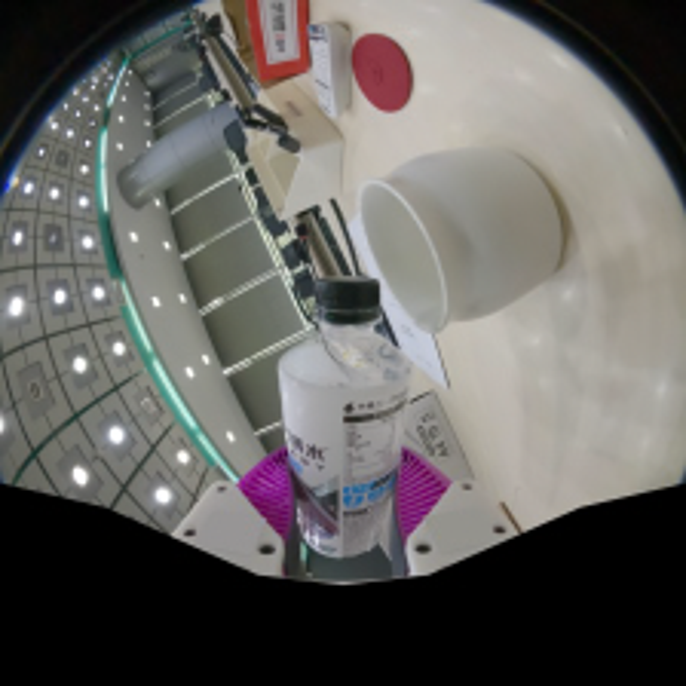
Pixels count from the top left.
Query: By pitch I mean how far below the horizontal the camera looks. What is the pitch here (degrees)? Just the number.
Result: 3
